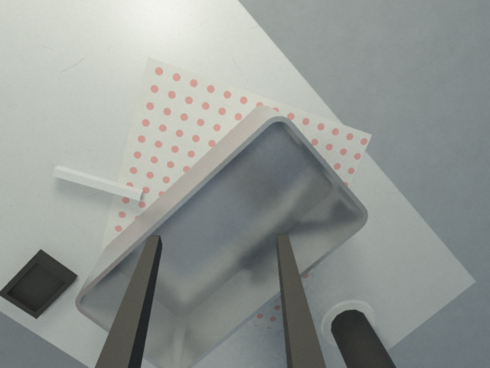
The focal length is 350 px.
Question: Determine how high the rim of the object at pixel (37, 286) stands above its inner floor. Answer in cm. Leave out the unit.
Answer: 0.8

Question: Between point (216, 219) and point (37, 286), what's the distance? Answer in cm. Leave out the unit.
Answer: 26.6

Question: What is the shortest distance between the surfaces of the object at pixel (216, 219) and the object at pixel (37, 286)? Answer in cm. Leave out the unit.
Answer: 4.5

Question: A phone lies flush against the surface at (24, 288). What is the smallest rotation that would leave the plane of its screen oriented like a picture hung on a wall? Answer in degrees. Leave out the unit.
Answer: 90

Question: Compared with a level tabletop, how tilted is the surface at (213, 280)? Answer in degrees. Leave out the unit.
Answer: 0

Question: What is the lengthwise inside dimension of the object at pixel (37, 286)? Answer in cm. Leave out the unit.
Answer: 6.6

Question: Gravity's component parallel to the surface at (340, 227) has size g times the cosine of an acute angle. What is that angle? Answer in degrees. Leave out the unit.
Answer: 0

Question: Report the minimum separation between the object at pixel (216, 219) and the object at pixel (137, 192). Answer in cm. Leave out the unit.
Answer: 1.6

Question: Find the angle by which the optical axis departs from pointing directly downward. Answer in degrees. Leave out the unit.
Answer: 19

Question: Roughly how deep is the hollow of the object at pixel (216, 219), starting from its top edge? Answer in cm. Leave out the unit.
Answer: 10.3

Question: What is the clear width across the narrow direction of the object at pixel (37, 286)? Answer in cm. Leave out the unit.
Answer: 4.6

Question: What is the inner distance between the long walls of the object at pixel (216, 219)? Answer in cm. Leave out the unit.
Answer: 15.5

